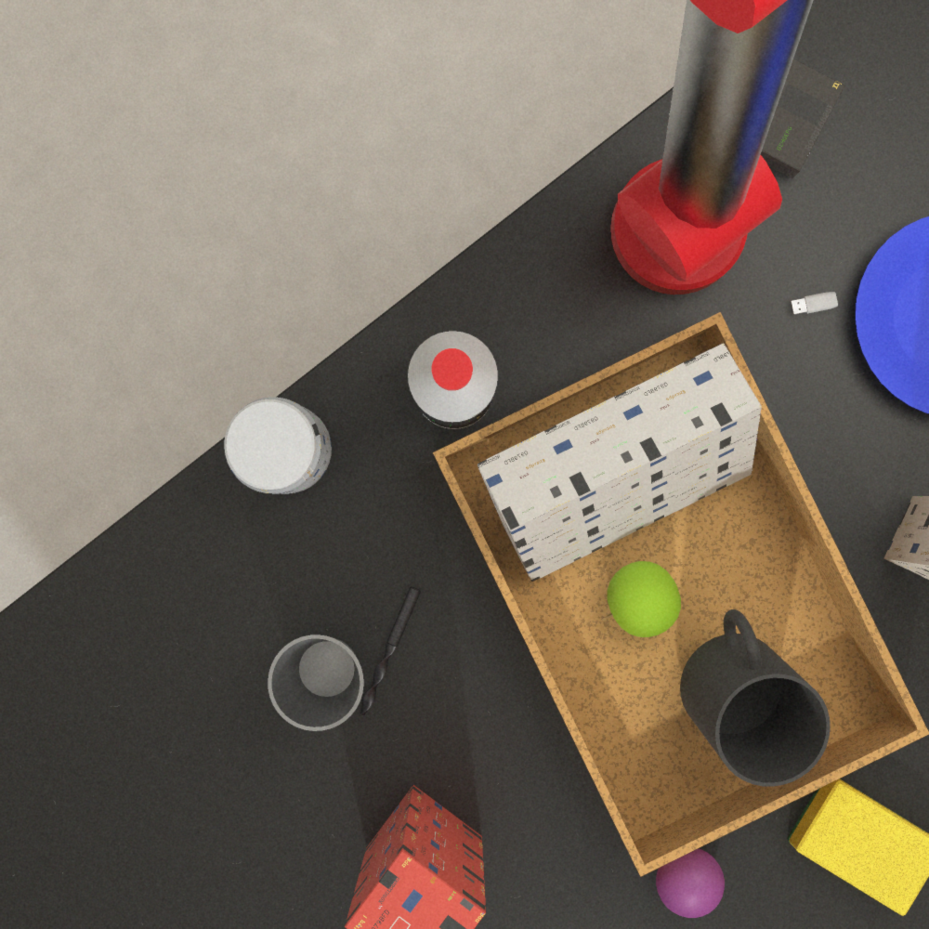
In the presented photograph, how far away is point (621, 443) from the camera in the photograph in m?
1.01

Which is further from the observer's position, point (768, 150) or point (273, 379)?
point (273, 379)

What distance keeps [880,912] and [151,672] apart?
2.165ft

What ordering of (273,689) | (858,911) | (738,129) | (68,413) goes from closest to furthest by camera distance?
(738,129) < (273,689) < (858,911) < (68,413)

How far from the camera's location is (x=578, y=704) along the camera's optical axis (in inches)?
45.90

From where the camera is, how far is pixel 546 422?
3.843 ft

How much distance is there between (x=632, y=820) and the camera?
116.4cm

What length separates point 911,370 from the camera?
1.17m

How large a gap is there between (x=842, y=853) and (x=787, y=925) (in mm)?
88

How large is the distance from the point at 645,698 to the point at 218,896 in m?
0.40

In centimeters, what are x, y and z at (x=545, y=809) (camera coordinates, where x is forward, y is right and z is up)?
(116.7, 7.0, -29.7)

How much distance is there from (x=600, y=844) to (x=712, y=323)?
45.4 cm

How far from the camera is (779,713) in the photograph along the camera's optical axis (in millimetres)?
1133

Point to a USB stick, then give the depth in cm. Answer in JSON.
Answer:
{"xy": [815, 303], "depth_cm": 116.9}

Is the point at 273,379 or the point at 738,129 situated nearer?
the point at 738,129

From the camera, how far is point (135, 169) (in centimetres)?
212.5

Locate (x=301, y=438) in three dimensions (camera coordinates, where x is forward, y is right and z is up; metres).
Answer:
(1.061, -0.128, 0.021)

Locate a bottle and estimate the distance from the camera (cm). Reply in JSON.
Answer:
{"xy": [452, 379], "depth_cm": 98.3}

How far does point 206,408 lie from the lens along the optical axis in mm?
2116
